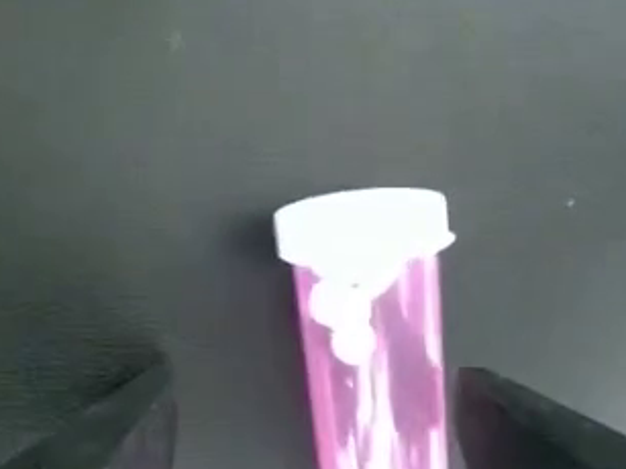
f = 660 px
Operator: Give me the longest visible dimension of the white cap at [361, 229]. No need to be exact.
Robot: About 1 inch
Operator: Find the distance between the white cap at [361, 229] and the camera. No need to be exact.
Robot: About 4 inches
